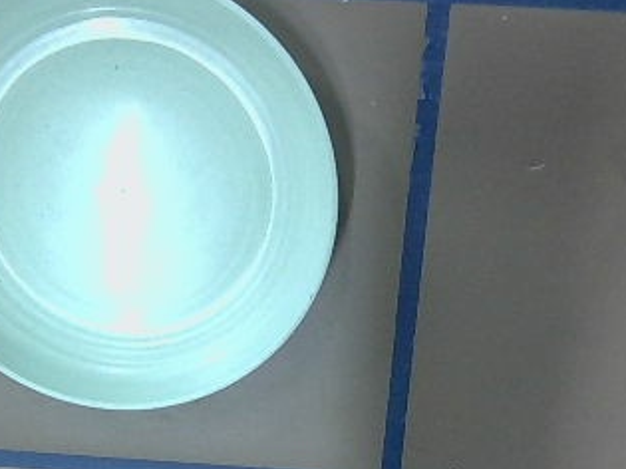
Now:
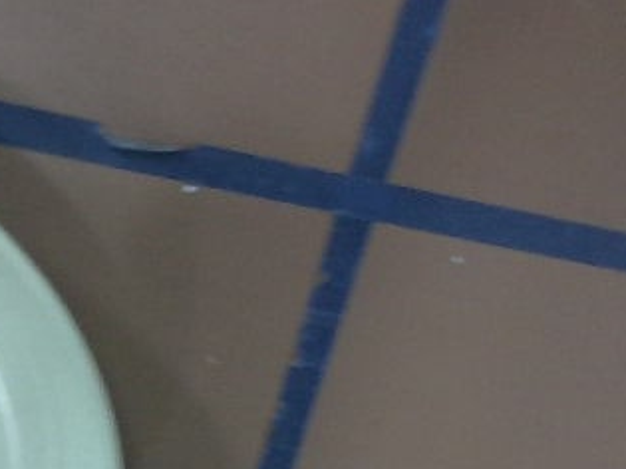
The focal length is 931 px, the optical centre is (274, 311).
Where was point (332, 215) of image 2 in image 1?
[427, 3]
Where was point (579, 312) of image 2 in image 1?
[583, 39]
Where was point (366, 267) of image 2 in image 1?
[451, 31]
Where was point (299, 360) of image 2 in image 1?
[422, 95]
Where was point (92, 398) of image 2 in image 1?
[310, 114]
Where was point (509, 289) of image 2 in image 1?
[538, 31]
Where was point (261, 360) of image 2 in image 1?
[400, 99]
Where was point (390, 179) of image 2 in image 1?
out of view
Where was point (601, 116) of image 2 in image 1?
out of view
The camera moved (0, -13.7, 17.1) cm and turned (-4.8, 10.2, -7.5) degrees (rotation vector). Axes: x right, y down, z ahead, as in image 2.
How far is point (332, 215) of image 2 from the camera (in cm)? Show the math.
Same point in image 1: (427, 3)
Lens distortion: small
Corrected for the turn = (427, 3) rotated by (4.8, -10.2, 7.5) degrees = (307, -68)
Parallax in y = -68 - 215 = -283 px
Pixels from centre = -68 - 311 = -379 px
Depth = (focal length * move down - pixels from centre * move ahead) / parallax = (931 * (-13.7) - (-379) * 17.1) / (-283) = (-12754.7 - (-6480.9)) / (-283) = -6273.8 / (-283) = 22.2 cm
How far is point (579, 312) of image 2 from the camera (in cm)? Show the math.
Same point in image 1: (583, 39)
Lens distortion: small
Corrected for the turn = (583, 39) rotated by (4.8, -10.2, 7.5) degrees = (450, -2)
Parallax in y = -2 - 312 = -314 px
Pixels from centre = -2 - 311 = -313 px
Depth = (focal length * move down - pixels from centre * move ahead) / parallax = (931 * (-13.7) - (-313) * 17.1) / (-314) = (-12754.7 - (-5352.3)) / (-314) = -7402.4 / (-314) = 23.6 cm
